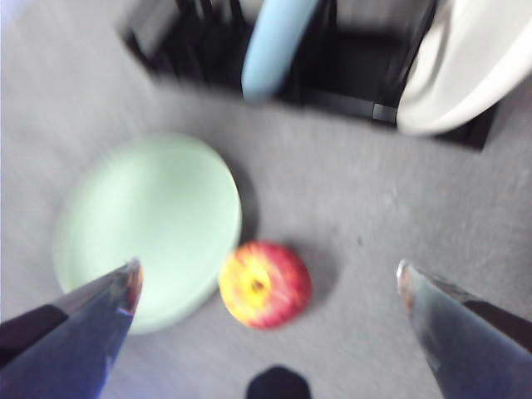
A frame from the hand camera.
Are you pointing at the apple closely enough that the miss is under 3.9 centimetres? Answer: No.
